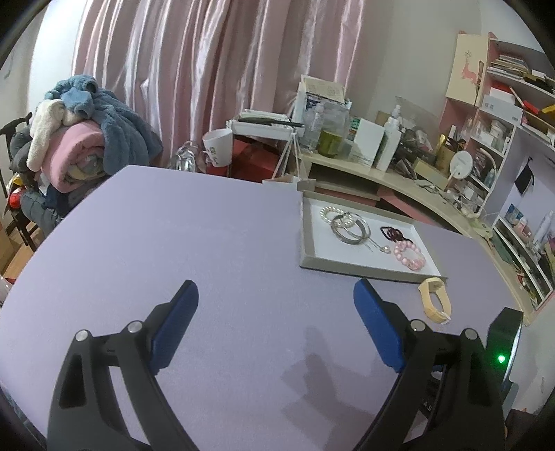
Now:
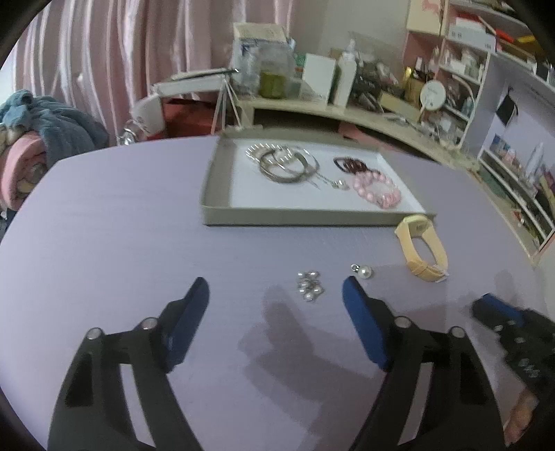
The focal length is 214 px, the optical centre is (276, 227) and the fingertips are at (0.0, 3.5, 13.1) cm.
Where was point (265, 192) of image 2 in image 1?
[335, 248]
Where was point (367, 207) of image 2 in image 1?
[402, 268]
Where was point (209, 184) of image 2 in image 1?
[302, 237]
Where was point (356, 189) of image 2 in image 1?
[395, 254]
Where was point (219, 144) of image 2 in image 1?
[302, 202]
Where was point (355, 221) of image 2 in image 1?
[392, 277]
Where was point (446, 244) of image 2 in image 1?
[452, 299]
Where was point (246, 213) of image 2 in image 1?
[324, 262]
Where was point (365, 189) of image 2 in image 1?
[401, 255]
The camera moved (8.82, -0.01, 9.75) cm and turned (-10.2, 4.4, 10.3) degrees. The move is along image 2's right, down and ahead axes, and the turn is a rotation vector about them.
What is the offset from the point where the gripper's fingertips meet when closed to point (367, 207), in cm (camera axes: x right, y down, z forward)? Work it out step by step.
Match in image 1: (402, 268)
Lens distortion: too large to triangulate
Estimated depth ≈ 26.5 cm
Right of the camera ≈ 12.1 cm
Down from the camera ≈ -2.6 cm
From the fingertips = (right, down, depth) − fingertips = (12.1, -2.6, 26.5) − (0.0, 3.5, 13.1) = (12.1, -6.1, 13.4) cm
Between the fingers? no
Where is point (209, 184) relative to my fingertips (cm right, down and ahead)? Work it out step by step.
Match in image 1: (302, 237)
Lens distortion: small
With the camera's turn undone = (302, 237) rotated by (10.2, -4.4, -10.3) degrees = (284, 196)
Disparity in x = 284 − 209 = 75 px
Pixels from centre = 284 − 276 = 8 px
Depth = (focal length × move right − pixels from centre × move ahead) / disparity = (214 × 8.82 − 8 × 9.75) / 75 = (1887.48 − 78) / 75 = 1809.48 / 75 = 24.1 cm
Right of the camera ≈ -8.0 cm
Down from the camera ≈ -5.0 cm
From the fingertips = (right, down, depth) − fingertips = (-8.0, -5.0, 24.1) − (0.0, 3.5, 13.1) = (-8.0, -8.5, 11.0) cm
Between the fingers? no
